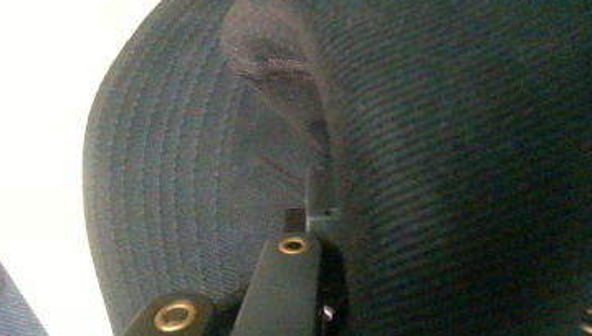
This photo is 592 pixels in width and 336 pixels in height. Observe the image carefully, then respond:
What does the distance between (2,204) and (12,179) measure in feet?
0.07

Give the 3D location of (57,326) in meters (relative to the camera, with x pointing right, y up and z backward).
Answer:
(-0.200, -0.133, -0.303)

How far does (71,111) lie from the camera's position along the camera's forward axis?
327 millimetres

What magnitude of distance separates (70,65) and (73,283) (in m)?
0.19

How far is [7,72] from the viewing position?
1.074 ft

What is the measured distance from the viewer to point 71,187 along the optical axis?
0.32 metres

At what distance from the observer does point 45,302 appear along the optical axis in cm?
30.5

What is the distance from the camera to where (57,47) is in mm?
333

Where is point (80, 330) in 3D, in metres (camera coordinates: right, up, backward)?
(-0.181, -0.137, -0.304)

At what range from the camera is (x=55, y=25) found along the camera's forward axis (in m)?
0.34

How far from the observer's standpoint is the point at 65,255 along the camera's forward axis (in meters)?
0.31

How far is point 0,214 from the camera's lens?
31.1 centimetres

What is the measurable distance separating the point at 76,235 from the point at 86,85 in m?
0.14
